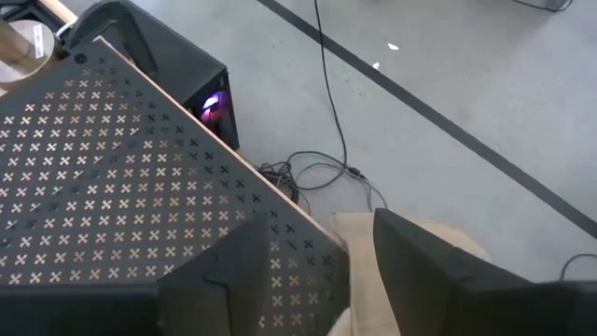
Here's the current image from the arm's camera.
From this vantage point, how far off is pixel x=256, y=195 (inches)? The depth is 8.5 in.
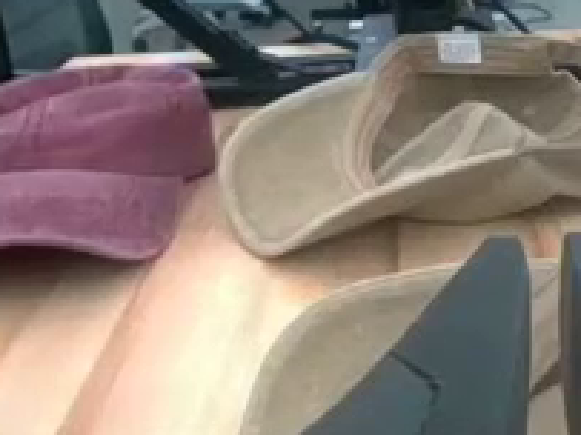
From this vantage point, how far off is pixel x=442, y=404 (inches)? The depth is 2.6 in.
